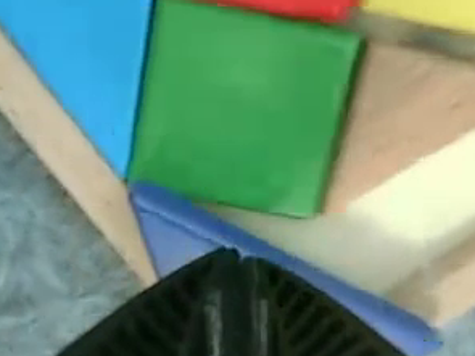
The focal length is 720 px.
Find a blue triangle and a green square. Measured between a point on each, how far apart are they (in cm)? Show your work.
Blue triangle: pixel (78, 29), depth ≈ 12.2 cm
Green square: pixel (245, 87), depth ≈ 12.6 cm
Difference across the image ≈ 2.9 cm
Depth difference = 12.6 - 12.2 = 0.4 cm
Total distance = √(difference across the image² + depth difference²) = √(2.9² + 0.4²) = 2.9 cm
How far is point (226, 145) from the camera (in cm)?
12.9
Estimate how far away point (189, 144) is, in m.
0.13
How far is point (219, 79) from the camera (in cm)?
12.5
